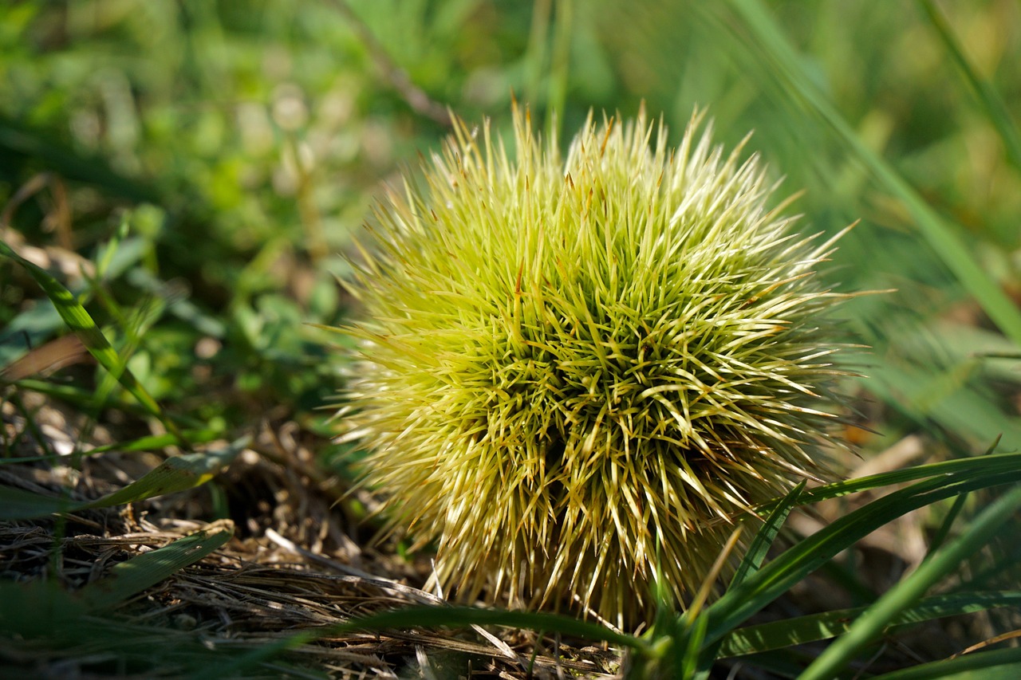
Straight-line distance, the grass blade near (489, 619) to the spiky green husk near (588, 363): 1.5 inches.
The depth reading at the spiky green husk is 5.1 inches.
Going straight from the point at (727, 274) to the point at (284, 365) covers 3.6 inches.
